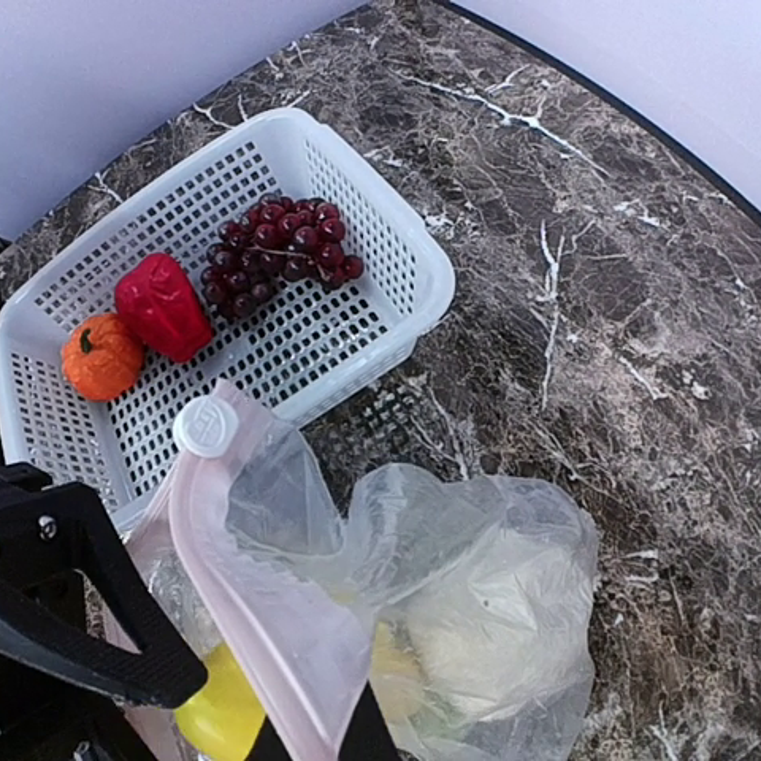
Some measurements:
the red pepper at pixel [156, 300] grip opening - 2.5 inches
